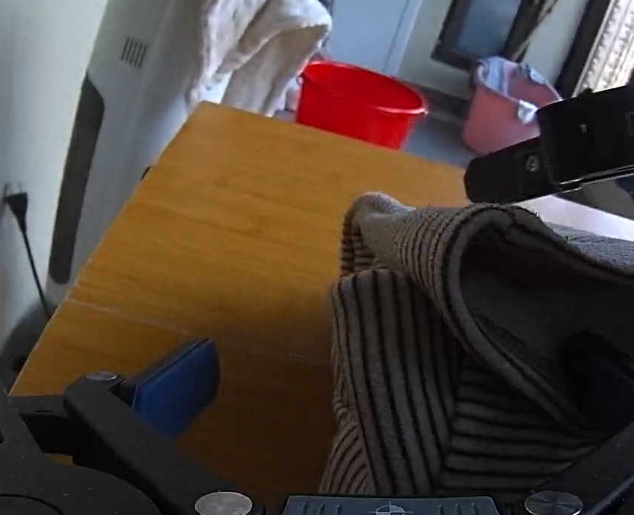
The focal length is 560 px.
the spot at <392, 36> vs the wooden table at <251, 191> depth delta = 211.8 cm
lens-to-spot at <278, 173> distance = 37.1 cm
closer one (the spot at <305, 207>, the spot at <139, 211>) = the spot at <139, 211>
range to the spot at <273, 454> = 18.9 cm
